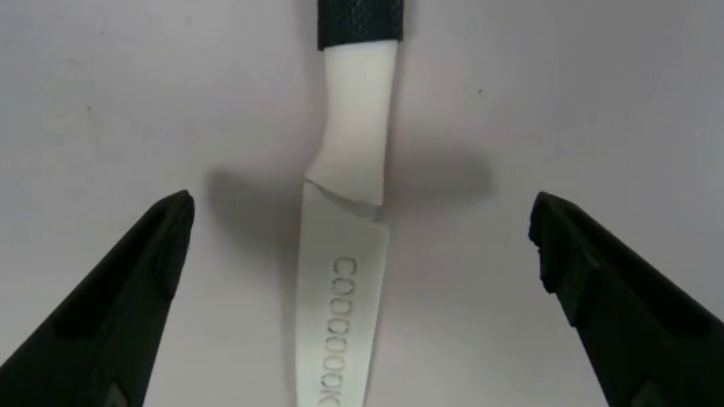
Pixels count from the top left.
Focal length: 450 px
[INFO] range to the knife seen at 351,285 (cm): 14
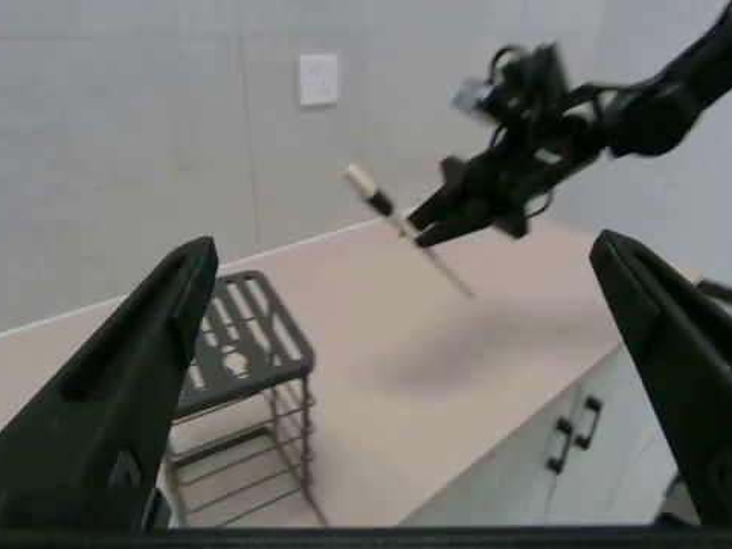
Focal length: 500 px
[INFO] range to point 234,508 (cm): 47
